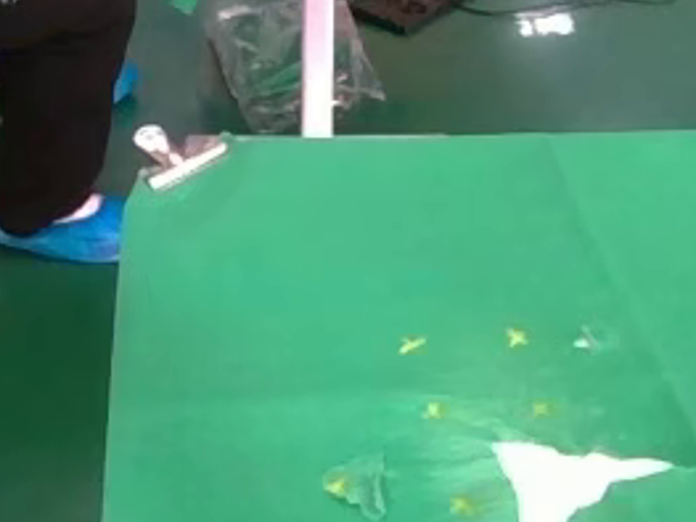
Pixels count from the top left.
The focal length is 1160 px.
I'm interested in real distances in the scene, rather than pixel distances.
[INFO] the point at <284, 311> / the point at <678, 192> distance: 32 cm
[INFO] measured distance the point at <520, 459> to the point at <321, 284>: 18 cm
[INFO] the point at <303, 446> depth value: 67 cm
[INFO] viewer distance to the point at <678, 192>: 87 cm
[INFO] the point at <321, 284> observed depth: 78 cm
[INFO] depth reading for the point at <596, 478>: 66 cm
